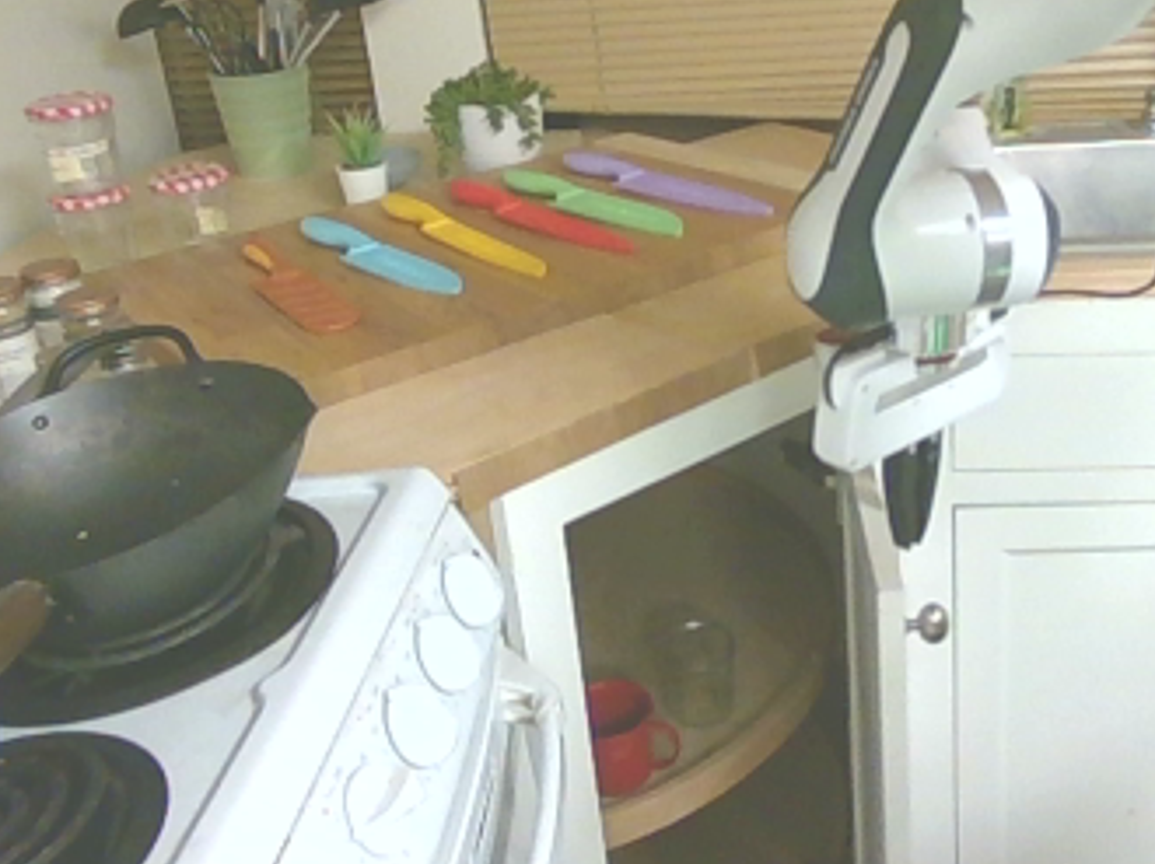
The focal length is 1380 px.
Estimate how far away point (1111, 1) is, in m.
0.733
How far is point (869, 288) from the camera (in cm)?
86.7
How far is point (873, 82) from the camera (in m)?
0.814
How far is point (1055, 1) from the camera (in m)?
0.733
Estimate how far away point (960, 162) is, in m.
0.922
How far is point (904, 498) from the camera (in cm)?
107.5
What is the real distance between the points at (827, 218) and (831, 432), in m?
0.193
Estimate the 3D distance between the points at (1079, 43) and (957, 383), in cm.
36.8
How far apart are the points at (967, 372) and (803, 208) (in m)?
0.251
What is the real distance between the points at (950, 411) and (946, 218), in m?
0.235
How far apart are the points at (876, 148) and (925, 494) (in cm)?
36.8
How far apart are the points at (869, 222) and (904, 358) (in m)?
0.195
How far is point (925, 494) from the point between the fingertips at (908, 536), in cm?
4.1
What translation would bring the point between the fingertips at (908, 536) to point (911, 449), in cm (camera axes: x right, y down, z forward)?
-0.3, -7.4, -4.6
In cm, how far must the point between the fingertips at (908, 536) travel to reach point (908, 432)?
11.1
